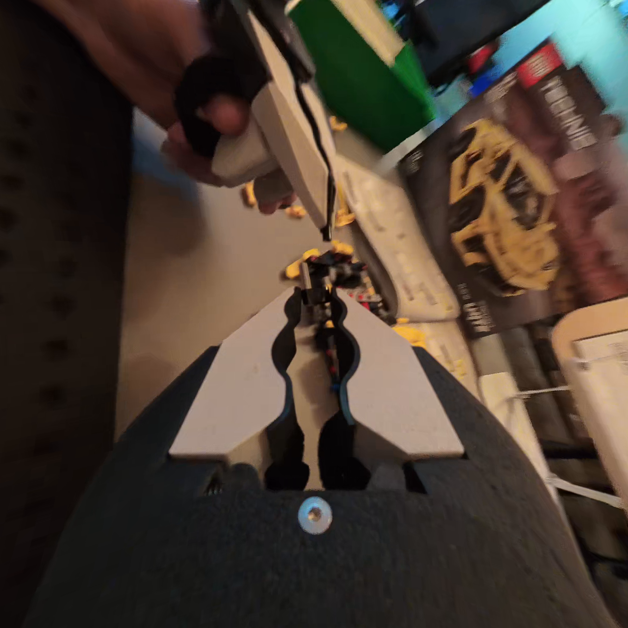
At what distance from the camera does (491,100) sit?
1.514ft

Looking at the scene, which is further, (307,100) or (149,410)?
(307,100)

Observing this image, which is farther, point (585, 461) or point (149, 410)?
point (585, 461)

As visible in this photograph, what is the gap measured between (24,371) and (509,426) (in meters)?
0.584

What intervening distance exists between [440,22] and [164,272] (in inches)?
58.35

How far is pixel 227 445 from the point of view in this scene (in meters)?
0.065

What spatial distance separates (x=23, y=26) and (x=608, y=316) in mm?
619

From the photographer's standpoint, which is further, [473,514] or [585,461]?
[585,461]

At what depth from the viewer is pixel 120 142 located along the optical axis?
0.639 ft

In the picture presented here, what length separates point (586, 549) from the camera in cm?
171.0

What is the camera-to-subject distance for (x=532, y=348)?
127.01 inches

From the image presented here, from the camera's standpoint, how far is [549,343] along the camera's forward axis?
3.153m

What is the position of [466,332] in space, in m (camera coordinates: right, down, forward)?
(0.275, 0.035, 0.503)

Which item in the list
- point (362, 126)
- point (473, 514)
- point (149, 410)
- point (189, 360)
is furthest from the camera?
point (362, 126)

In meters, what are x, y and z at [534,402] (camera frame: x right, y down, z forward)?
(2.131, 0.857, 2.677)

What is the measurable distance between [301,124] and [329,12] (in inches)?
13.56

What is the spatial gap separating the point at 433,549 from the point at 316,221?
0.422 ft

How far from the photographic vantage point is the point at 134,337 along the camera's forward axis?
0.567ft

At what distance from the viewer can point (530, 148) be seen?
1.413ft

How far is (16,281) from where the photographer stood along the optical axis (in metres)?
0.133

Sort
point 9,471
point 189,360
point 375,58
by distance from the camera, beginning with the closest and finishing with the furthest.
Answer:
point 9,471 < point 189,360 < point 375,58

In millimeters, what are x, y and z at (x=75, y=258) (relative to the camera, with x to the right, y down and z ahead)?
(-124, -28, 151)

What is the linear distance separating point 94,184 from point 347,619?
8.79 inches
